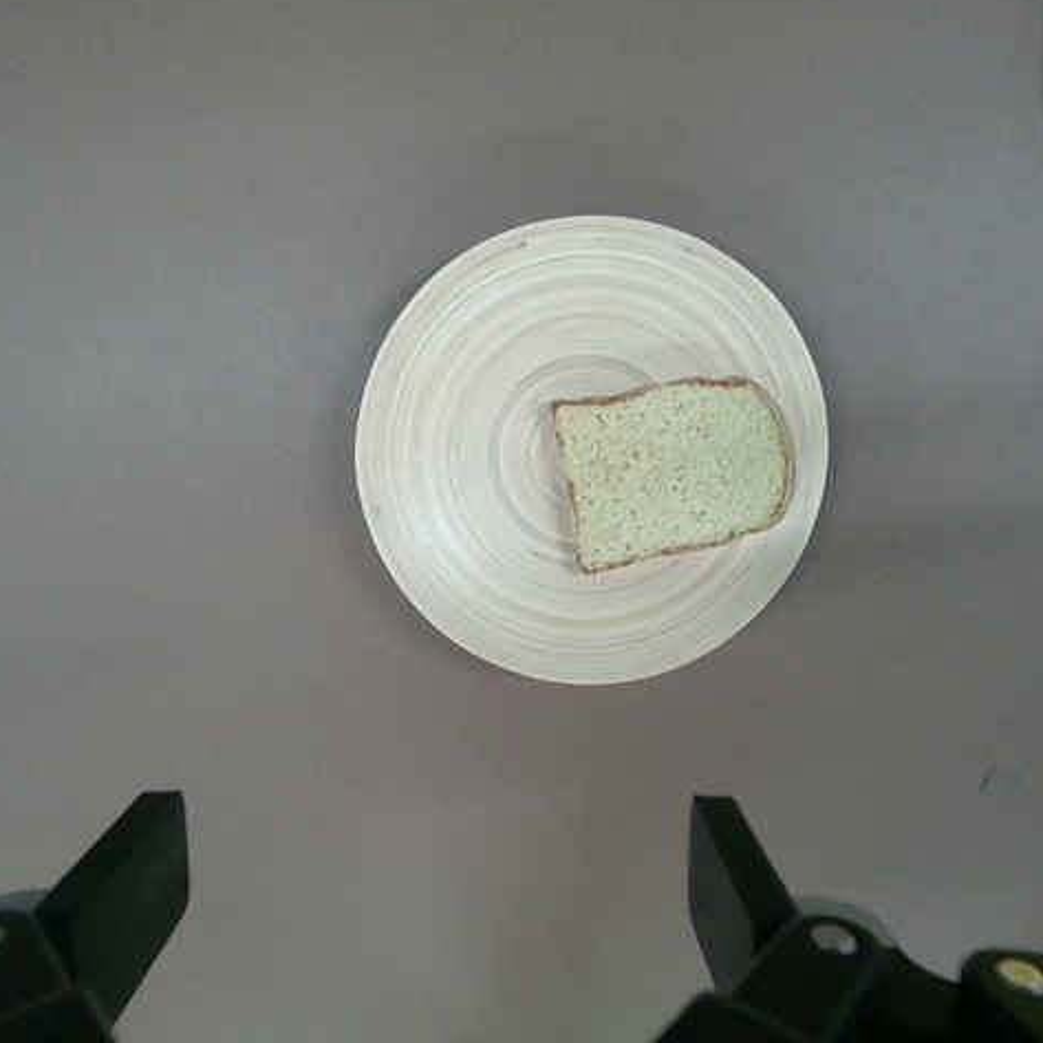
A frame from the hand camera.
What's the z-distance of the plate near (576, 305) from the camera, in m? 0.551 m
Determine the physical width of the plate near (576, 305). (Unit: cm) 30.3 cm
